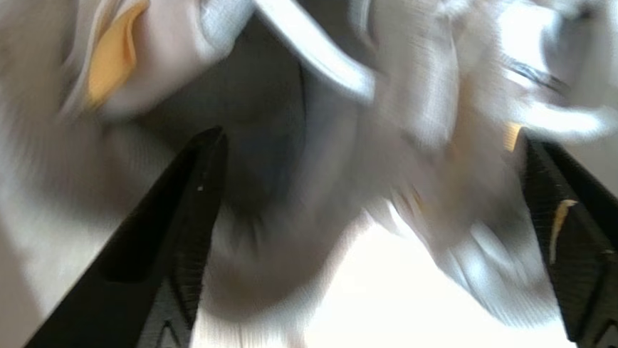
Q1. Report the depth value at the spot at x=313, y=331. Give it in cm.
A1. I'd say 28.1 centimetres.

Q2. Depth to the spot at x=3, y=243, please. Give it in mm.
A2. Around 233 millimetres.

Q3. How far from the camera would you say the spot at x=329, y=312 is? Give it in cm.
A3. I'd say 27.6 centimetres.

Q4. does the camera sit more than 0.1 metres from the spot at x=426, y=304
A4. yep

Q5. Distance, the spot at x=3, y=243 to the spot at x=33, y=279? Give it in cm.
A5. roughly 2.4 centimetres

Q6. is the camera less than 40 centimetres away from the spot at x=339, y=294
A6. yep

